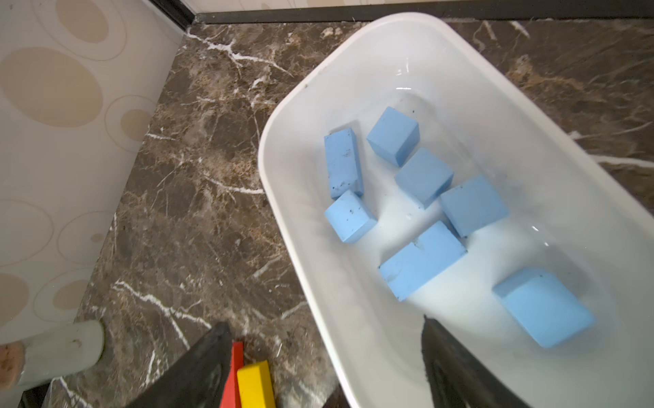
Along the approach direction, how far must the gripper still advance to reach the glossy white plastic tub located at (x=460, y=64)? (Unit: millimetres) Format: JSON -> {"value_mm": 106}
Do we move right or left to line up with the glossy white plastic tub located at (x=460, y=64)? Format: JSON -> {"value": "right"}
